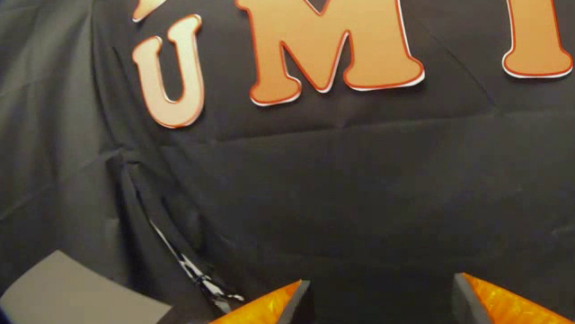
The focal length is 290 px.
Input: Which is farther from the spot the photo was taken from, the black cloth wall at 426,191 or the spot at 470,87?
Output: Looks like the black cloth wall at 426,191.
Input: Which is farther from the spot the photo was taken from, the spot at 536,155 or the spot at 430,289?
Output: Looks like the spot at 430,289.
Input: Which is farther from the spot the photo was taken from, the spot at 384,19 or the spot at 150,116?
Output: Looks like the spot at 150,116.
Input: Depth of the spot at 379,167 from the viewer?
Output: Looks like 0.588 m.
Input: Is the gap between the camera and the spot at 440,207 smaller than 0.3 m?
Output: No
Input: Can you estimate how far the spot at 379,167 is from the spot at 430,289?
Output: Best guess: 0.426 m.
